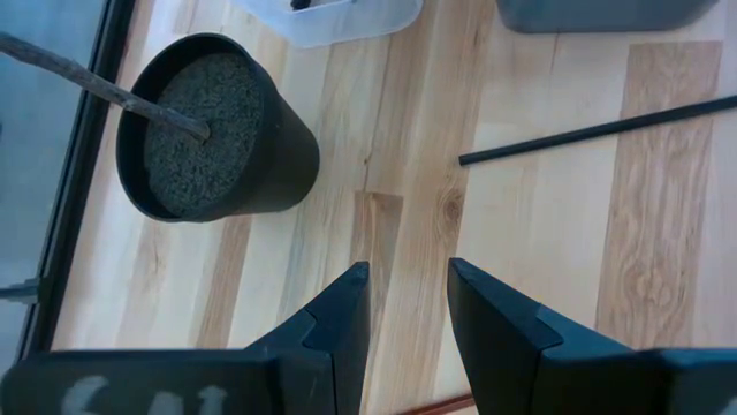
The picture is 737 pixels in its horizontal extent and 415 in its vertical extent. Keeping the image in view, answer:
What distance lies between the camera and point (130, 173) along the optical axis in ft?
0.83

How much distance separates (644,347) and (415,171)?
0.598 feet

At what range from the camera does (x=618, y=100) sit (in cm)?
24.4

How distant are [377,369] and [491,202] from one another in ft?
0.48

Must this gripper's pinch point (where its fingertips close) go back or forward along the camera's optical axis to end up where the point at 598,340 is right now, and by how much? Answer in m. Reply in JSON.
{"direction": "back", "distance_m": 0.049}

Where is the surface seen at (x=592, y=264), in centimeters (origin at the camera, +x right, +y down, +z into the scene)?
(14.0, 3.4, 23.4)

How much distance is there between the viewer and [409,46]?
11.90 inches

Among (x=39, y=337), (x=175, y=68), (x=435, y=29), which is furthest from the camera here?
(x=39, y=337)

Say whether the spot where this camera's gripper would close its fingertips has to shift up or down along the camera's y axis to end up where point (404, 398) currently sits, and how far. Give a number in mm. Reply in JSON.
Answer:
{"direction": "down", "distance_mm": 112}

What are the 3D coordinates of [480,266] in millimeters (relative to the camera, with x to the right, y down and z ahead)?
(75, 38, 257)

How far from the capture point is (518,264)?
24.9 centimetres

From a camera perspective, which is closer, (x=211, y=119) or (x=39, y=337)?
(x=211, y=119)

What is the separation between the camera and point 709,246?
0.21 metres

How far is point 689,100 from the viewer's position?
9.07 inches

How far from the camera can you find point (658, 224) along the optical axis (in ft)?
0.74

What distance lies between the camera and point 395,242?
28.1 centimetres

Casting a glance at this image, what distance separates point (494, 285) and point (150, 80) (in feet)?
0.89

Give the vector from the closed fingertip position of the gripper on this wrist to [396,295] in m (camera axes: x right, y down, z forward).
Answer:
(0.008, 0.043, 0.165)

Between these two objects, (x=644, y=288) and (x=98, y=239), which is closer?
(x=644, y=288)

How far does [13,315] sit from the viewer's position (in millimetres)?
381

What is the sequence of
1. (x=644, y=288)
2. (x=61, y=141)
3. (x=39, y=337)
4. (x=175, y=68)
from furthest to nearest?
1. (x=61, y=141)
2. (x=39, y=337)
3. (x=175, y=68)
4. (x=644, y=288)

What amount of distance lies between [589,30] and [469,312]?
0.26 meters

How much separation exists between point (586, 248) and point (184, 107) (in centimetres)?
28.5

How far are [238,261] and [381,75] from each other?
0.657 feet

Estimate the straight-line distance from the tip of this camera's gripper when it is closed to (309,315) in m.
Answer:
0.04

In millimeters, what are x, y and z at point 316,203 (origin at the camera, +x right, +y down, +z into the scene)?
(-46, -7, 309)
